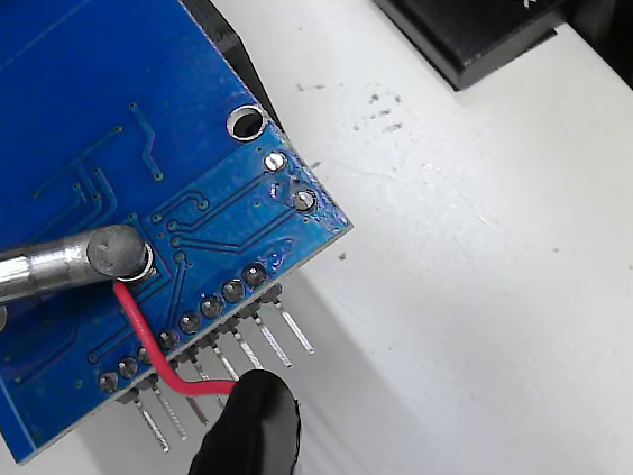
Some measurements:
> Can you tell how far the black box at pixel (x=479, y=8) is from the camera? No need to be exact. Reply in plain English.
The camera is 21 centimeters from the black box at pixel (x=479, y=8).
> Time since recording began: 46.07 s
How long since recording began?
46.07 s
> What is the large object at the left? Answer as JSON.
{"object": "circuit board"}
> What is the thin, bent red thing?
A wire
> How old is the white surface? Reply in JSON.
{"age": null, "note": "can't tell from the photo"}
> Calculate the distance from the black box at pixel (x=479, y=8) to the spot at pixel (x=588, y=390). No need to be exact. Reply in plain English.
11 centimeters
